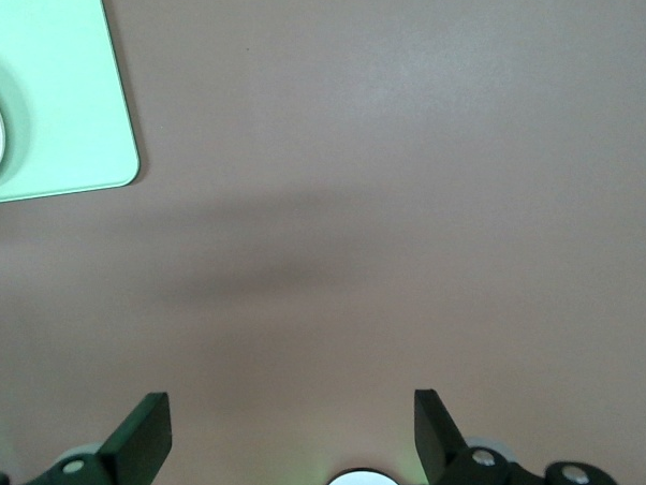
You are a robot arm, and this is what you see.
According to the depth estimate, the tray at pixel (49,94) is 22 inches from the camera.
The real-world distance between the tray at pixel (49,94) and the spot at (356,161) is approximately 17 inches.
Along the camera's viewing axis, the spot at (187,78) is 21 inches out.
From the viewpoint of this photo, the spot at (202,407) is 26 inches away.
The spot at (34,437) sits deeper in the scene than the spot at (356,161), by 6 inches.
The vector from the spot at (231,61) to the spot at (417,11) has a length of 9 inches.
